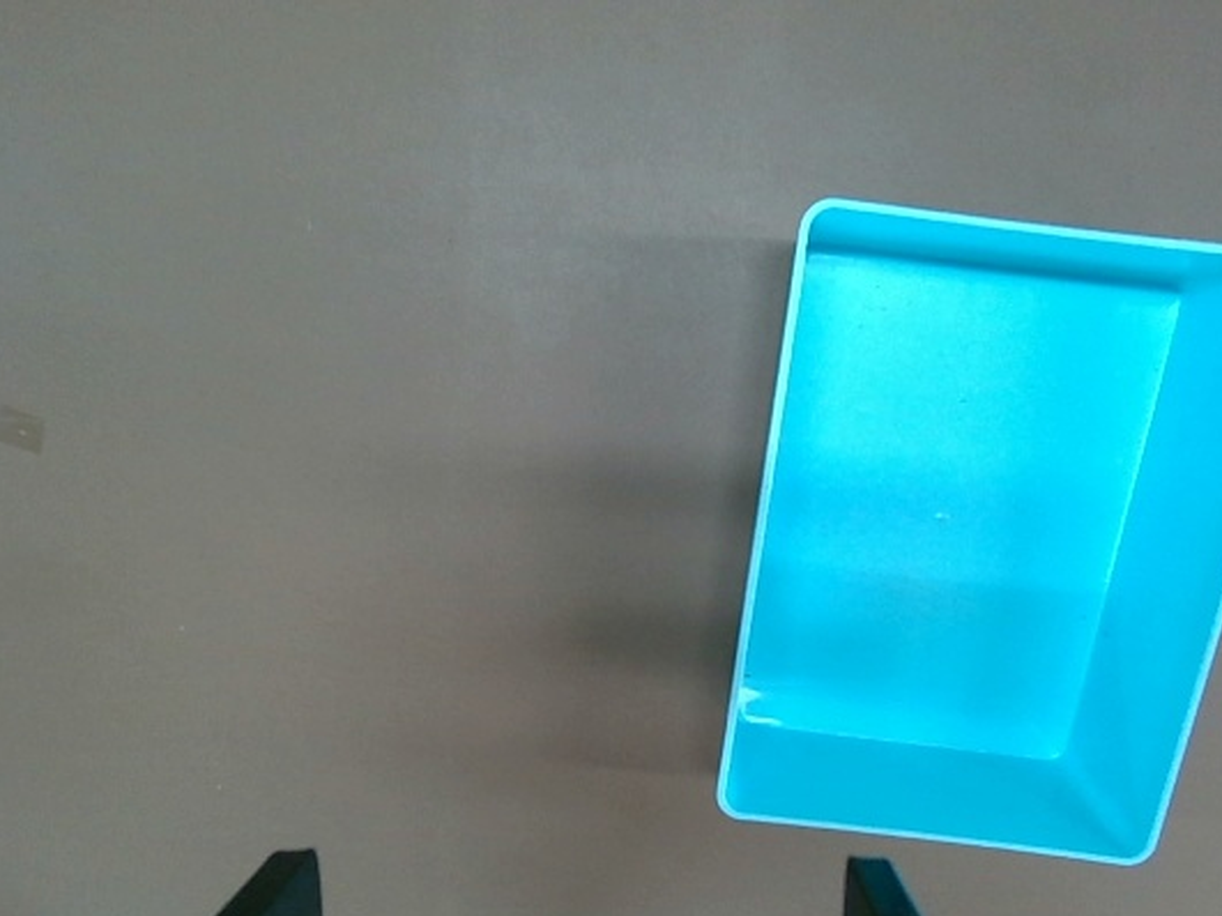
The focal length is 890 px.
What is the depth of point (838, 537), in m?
0.54
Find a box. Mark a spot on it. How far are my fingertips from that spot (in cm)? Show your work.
Where the fingertips would meet: pixel (591, 880), depth ≈ 16.4 cm
Box: pixel (1207, 532), depth ≈ 45.5 cm
Ahead = object depth - fingertip depth = 45.5 - 16.4 = 29.1 cm
Right of the fingertips ≈ 29.8 cm
Down from the fingertips ≈ -7.2 cm
Distance = sqrt(ahead^2 + right^2 + down^2) = sqrt(29.1^2 + 29.8^2 + (-7.2)^2) = 42.3 cm
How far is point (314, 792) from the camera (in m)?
0.61
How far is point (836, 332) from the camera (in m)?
0.51
